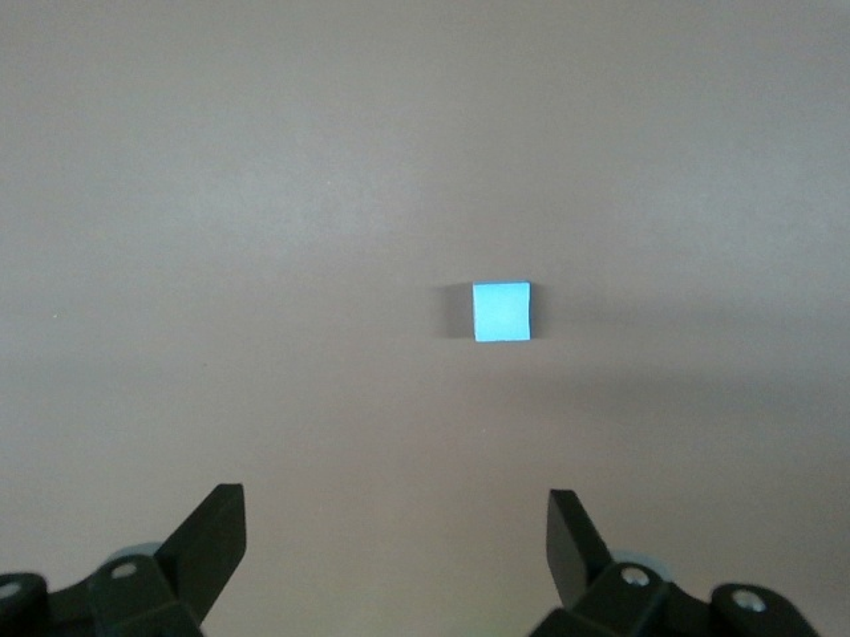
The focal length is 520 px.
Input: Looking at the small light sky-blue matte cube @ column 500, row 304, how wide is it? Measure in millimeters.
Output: 59 millimeters
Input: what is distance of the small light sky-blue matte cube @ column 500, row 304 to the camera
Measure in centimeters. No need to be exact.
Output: 55 centimeters
